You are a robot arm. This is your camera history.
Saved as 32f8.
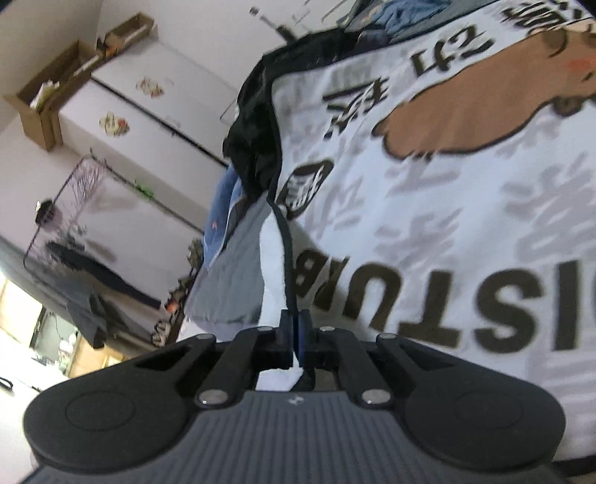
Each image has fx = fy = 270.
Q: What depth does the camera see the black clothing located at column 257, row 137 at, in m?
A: 0.533 m
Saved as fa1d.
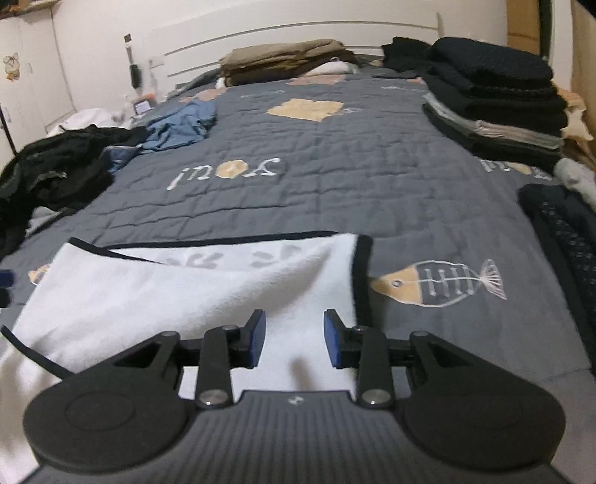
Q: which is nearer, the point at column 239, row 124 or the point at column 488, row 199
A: the point at column 488, row 199
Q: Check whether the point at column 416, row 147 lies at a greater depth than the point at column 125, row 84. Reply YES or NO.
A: NO
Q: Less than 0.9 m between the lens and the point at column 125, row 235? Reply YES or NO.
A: YES
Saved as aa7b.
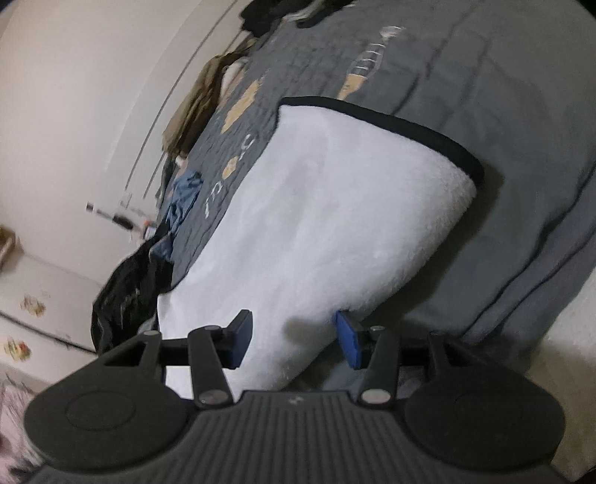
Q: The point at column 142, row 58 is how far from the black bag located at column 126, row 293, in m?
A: 1.590 m
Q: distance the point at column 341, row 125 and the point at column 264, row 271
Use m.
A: 0.142 m
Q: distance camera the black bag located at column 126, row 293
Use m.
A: 0.645 m
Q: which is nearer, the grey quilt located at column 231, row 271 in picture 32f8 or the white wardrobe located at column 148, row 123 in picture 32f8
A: the grey quilt
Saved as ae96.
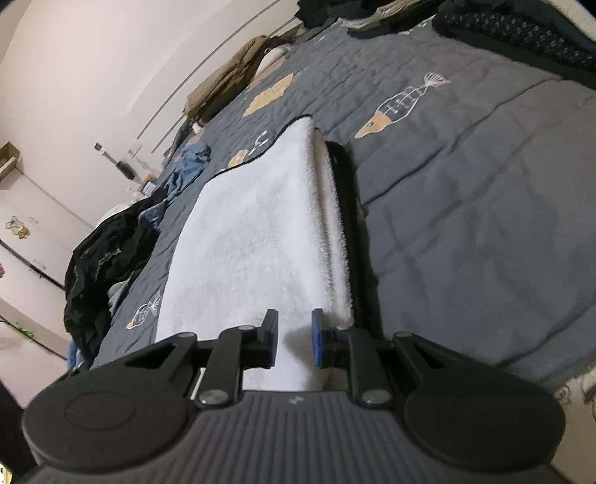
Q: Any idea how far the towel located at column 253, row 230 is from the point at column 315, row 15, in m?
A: 1.592 m
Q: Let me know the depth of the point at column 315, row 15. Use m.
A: 1.132 m
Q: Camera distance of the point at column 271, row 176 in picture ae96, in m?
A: 0.242 m
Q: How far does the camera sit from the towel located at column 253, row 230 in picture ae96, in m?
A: 0.215 m
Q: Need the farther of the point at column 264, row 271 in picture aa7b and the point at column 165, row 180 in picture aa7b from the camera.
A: the point at column 165, row 180 in picture aa7b
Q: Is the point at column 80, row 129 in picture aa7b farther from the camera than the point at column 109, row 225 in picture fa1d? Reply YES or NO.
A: YES
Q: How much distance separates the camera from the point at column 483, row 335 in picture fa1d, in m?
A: 0.189 m
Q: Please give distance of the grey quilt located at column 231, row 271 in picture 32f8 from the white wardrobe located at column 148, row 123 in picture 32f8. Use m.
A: 1.867 m
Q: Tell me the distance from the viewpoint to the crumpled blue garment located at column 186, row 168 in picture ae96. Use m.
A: 0.800 m
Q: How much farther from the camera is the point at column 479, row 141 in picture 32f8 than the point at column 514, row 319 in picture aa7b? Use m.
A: 0.082 m
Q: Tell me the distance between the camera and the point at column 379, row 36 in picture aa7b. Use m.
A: 0.273 m
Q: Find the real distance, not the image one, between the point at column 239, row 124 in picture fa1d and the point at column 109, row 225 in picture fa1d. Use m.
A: 0.443 m
